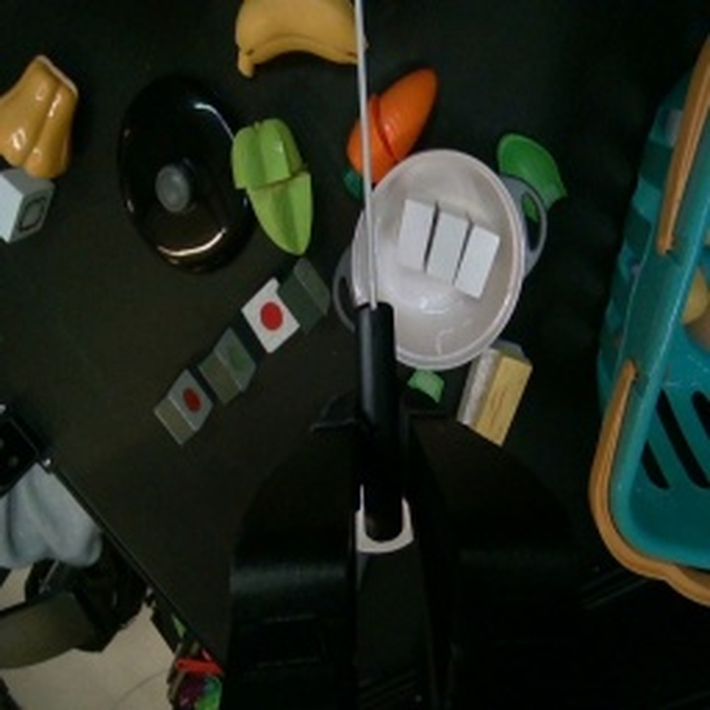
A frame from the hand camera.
### The surface at (206, 561) vs the surface at (478, 209): how much deeper into the scene is the first? Report lengths in cm.
19.1 centimetres

### Can you tell how far the surface at (328, 231) is from the camera? Report lengths in cm.
37.1 centimetres

### Please tell me whether the surface at (34, 461) or the surface at (661, 345) is farther from the camera.
the surface at (34, 461)

### Could you tell me how far apart the surface at (34, 461) and the surface at (328, 231) really are? Report lengths in cm.
39.0 centimetres

